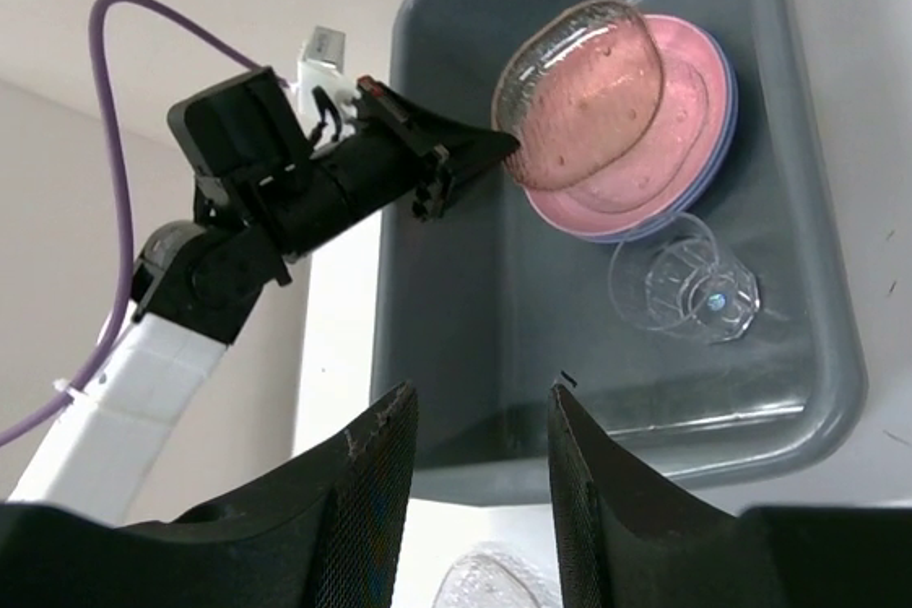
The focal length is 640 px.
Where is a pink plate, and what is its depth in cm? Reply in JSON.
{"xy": [659, 156], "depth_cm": 53.0}
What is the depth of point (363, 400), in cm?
78.9
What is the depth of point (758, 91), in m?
0.503
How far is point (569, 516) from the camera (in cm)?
9.6
